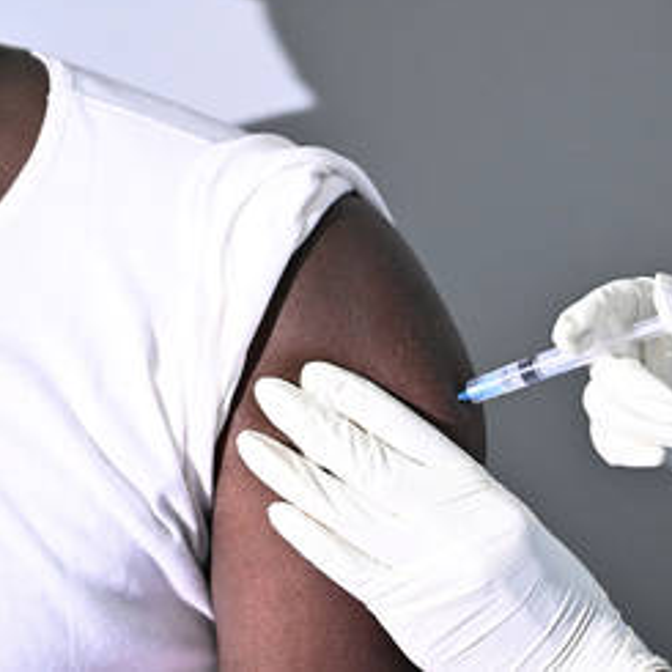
1. Am I right that the syringe at column 549, row 366 is closer to the camera than point column 316, row 61, or not?
yes
2. Please tell me the depth of point column 294, row 325 as seen from the camera.
82.3 cm
3. Can you tell how far point column 473, row 240 is from the camera?
120.4 cm
4. What's the z-distance of point column 656, row 64 from the camera?
119.4 cm
5. distance point column 656, row 64 and the syringe at column 549, row 366
36.6 cm
6. Find the distance between point column 473, row 240 and point column 294, row 325.
38.8 cm
